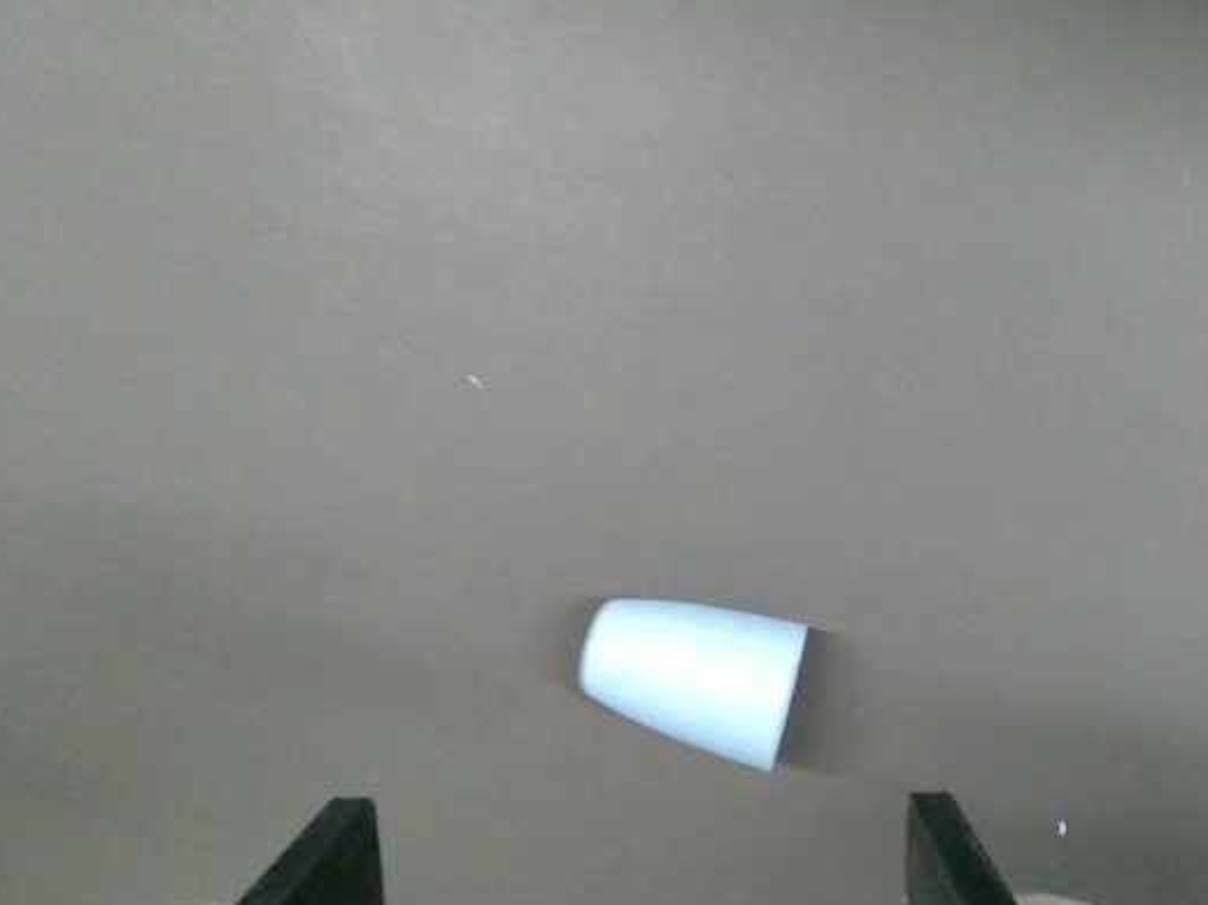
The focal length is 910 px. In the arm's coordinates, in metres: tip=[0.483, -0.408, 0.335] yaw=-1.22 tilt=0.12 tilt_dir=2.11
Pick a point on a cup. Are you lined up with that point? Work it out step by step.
Cup: at (697, 680)
Spot straight below the gripper: (757, 557)
Offset right in the image: about -0.026 m
Offset up in the image: about -0.051 m
Image right, in the arm's axes = (cos(yaw), sin(yaw)) = (cos(-1.22), sin(-1.22)) = (0.344, -0.939)
Image up, in the arm's axes = (-sin(yaw), cos(yaw)) = (0.939, 0.344)
Move = offset right * image right + offset up * image up = -0.026 * (0.344, -0.939) + (-0.051) * (0.939, 0.344) = (-0.057, 0.007) m
New position = tip + move = (0.483, -0.408) + (-0.057, 0.007) = (0.426, -0.401) m
Length of the move = sqrt((-0.057)^2 + 0.007^2) = 0.057 m
Lined up (within 0.02 m)? 0.057 >= 0.02, so no
